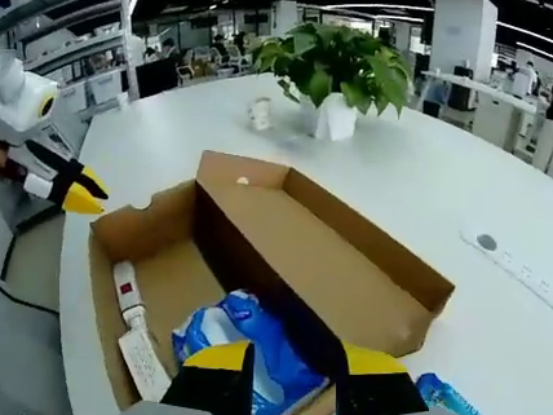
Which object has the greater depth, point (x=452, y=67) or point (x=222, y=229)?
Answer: point (x=452, y=67)
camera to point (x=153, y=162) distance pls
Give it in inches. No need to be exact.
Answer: 24
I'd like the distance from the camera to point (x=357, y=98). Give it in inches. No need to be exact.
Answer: 21
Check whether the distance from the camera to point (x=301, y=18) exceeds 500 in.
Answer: no
